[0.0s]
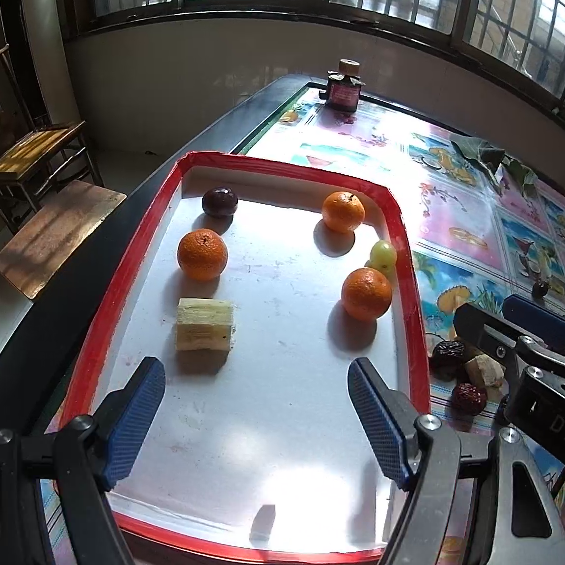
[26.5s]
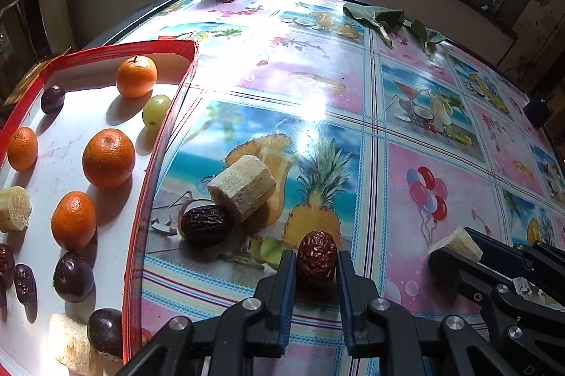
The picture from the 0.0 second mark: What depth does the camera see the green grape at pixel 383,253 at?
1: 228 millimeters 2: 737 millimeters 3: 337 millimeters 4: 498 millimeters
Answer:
1
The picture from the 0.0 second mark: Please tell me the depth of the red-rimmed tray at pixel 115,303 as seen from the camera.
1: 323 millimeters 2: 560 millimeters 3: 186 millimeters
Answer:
3
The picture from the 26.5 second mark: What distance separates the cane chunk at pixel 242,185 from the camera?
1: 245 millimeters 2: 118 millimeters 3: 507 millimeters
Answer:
2
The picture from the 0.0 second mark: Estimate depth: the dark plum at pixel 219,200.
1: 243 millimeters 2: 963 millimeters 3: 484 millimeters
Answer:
1
